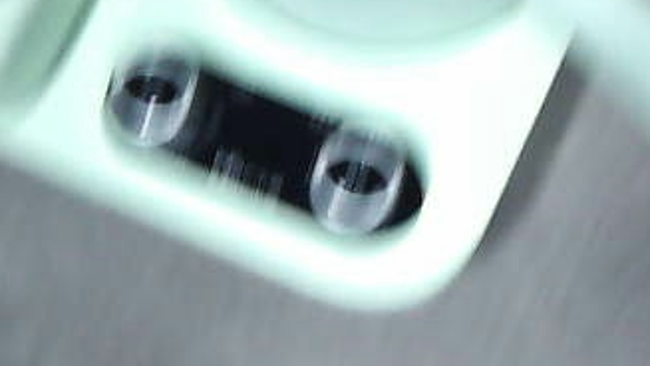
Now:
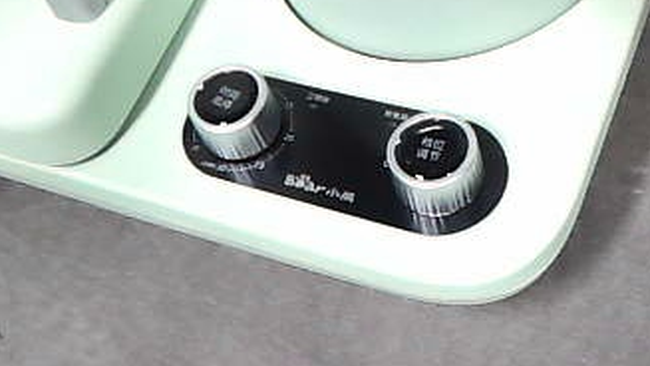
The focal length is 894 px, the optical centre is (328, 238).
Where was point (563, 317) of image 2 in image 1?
[459, 298]
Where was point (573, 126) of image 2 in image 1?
[492, 149]
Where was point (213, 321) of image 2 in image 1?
[133, 267]
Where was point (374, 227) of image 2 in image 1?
[296, 234]
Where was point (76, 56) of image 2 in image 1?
out of view
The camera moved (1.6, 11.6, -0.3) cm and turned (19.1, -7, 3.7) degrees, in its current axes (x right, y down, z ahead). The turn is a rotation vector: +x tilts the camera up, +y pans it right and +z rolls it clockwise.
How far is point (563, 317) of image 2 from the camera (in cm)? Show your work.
Same point in image 1: (459, 298)
Lens distortion: small
With the camera's turn undone = (459, 298) rotated by (-19.1, 7, -3.7) degrees = (605, 609)
Shift in y = 609 − 317 = 292 px
Pixels from centre = 609 − 238 = 371 px
Depth = (focal length × move down − pixels from centre × move ahead) ÷ shift = (894 × 11.6 − 371 × (-0.3)) ÷ 292 = (10370.4 − (-111.3)) ÷ 292 = 10481.7 ÷ 292 = 35.9 cm
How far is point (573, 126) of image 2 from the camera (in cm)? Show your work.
Same point in image 1: (492, 149)
Lens distortion: small
With the camera's turn undone = (492, 149) rotated by (-19.1, 7, -3.7) degrees = (617, 438)
Shift in y = 438 − 126 = 312 px
Pixels from centre = 438 − 238 = 200 px
Depth = (focal length × move down − pixels from centre × move ahead) ÷ shift = (894 × 11.6 − 200 × (-0.3)) ÷ 312 = (10370.4 − (-60)) ÷ 312 = 10430.4 ÷ 312 = 33.4 cm
